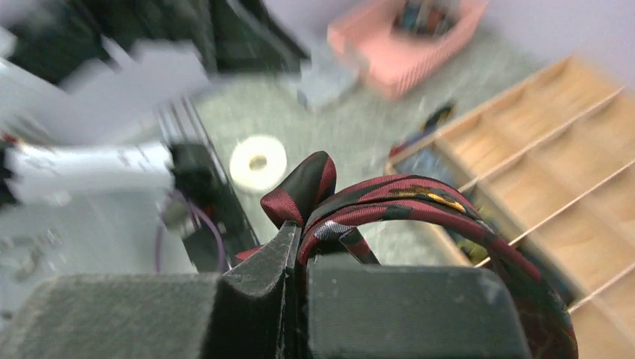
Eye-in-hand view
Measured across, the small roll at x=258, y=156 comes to 11.5 cm.
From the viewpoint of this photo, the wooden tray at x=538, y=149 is 55.5 cm away.
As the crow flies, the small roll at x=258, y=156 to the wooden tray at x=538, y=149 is 51.0 cm.
